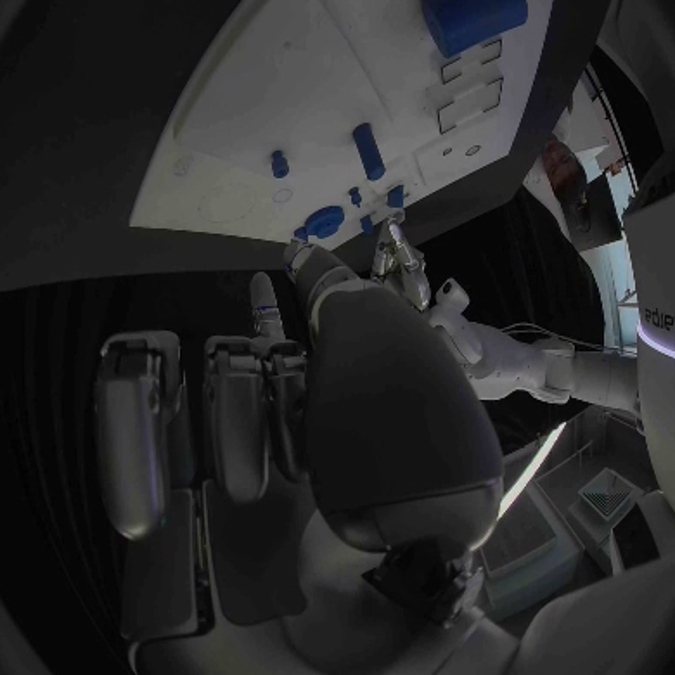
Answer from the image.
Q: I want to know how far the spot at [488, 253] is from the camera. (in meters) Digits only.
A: 1.088
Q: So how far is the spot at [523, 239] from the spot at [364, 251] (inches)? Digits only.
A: 46.0
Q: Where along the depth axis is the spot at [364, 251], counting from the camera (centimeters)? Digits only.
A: 61.4
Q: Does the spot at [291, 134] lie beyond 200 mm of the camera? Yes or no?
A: no
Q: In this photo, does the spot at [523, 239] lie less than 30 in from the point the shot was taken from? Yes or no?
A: no
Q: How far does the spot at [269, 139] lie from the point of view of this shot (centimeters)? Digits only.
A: 13.7
